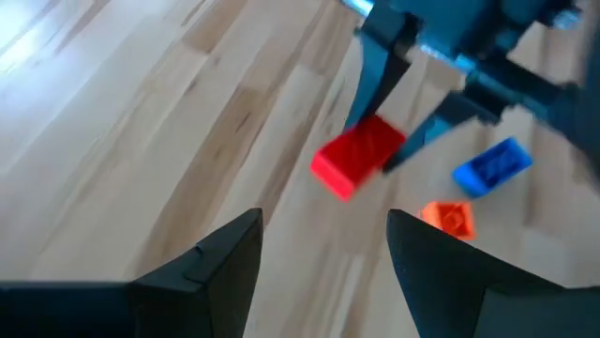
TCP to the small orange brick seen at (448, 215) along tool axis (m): 0.136
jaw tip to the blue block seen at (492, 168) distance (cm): 24.3
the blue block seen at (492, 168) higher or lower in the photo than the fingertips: higher
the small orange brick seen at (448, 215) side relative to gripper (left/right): right
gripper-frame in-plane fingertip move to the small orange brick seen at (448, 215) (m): 0.116 right, 0.069 down
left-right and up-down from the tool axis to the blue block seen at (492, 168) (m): 0.168 right, 0.038 down
